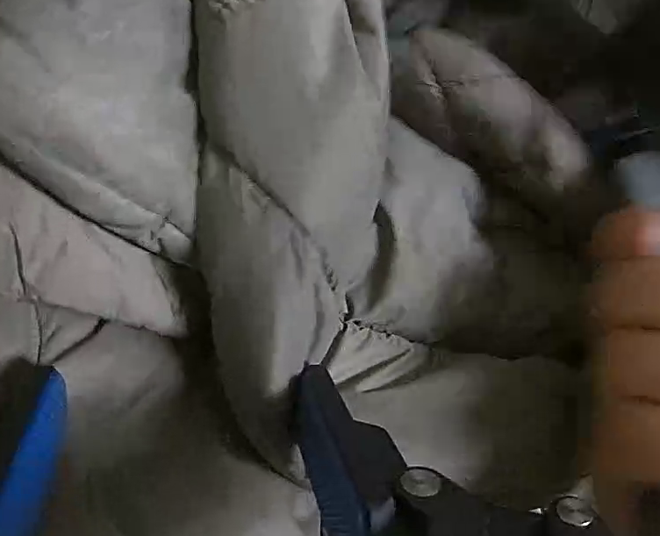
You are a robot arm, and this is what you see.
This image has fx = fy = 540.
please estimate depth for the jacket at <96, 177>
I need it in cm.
11.2
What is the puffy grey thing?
It looks like a quilted, padded garment, probably a puffer jacket.
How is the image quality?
Dim and somewhat blurry
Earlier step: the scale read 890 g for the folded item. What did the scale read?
The scale read 890 g.
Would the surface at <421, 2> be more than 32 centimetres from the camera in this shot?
no
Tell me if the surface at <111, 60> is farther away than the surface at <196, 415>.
no
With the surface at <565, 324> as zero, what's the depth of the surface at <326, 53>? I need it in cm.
-3.6
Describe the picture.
A gripper with blue and black jaws is over crumpled, padded grey fabric, with a blurry hand at the right edge.
